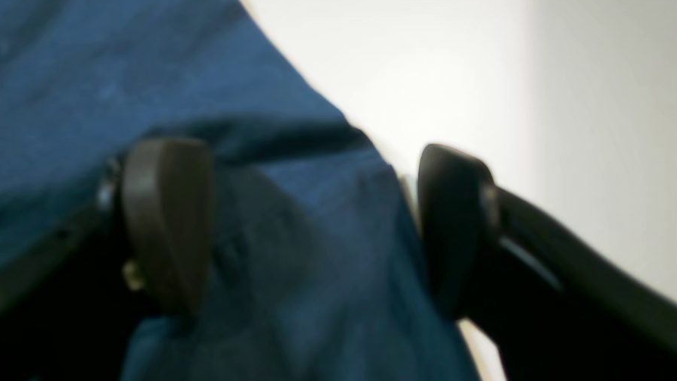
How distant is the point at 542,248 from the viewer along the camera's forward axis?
0.069 m

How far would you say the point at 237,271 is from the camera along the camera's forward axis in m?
0.097

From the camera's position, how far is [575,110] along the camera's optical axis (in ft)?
0.434

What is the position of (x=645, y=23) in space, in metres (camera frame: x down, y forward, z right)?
(-0.054, 0.143, 0.100)

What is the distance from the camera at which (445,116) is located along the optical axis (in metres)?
0.128

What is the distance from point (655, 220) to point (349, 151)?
9.3 cm

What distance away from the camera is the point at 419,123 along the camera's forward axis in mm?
127

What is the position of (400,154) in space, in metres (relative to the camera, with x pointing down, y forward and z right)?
(-0.010, 0.120, 0.017)

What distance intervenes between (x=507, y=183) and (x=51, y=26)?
5.35 inches

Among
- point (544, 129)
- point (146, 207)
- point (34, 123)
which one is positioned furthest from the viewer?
point (544, 129)

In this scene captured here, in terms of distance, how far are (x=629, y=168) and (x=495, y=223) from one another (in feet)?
0.263

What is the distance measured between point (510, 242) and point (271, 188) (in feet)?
0.183

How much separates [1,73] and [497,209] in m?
0.126

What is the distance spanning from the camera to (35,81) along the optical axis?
0.106 m

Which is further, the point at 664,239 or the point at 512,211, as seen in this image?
the point at 664,239

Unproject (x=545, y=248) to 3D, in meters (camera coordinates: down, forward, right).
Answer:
(0.009, 0.069, 0.033)

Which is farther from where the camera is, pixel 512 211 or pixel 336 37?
pixel 336 37

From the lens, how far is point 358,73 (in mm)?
129

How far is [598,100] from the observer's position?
0.440ft

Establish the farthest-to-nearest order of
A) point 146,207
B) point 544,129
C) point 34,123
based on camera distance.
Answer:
1. point 544,129
2. point 34,123
3. point 146,207

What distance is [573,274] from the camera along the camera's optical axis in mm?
63

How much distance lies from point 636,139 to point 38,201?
169mm
